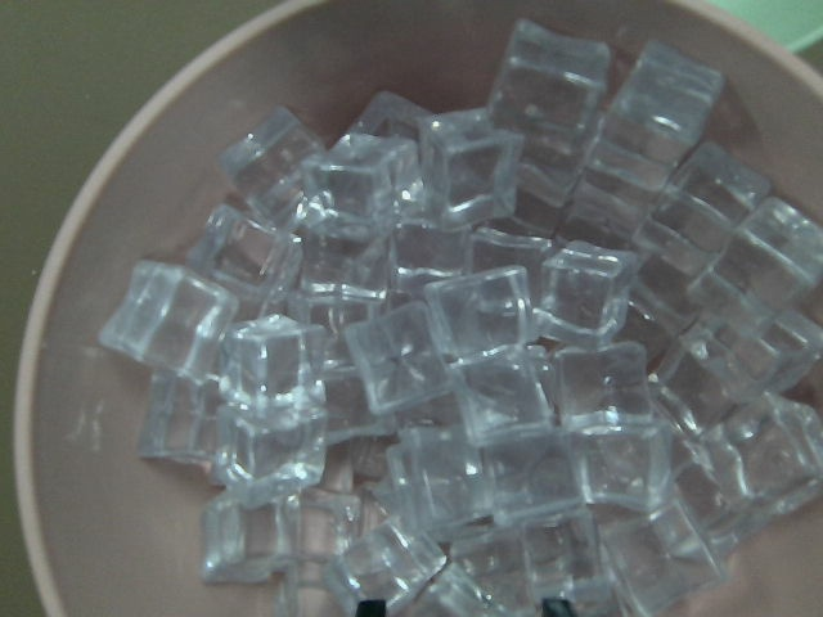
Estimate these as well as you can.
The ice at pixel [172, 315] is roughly 26 mm across.
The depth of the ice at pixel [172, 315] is 157 mm.
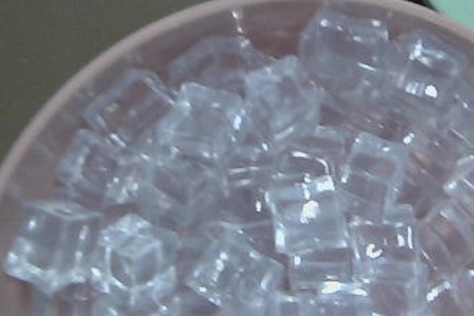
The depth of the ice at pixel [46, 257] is 220 mm.
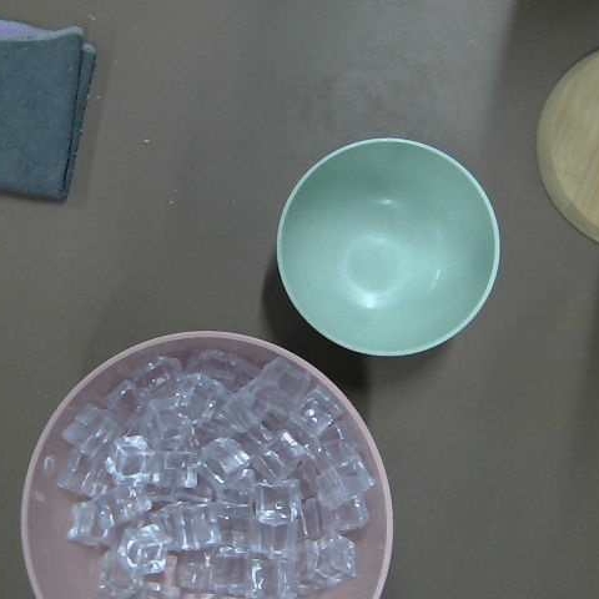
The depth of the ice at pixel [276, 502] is 351 mm.
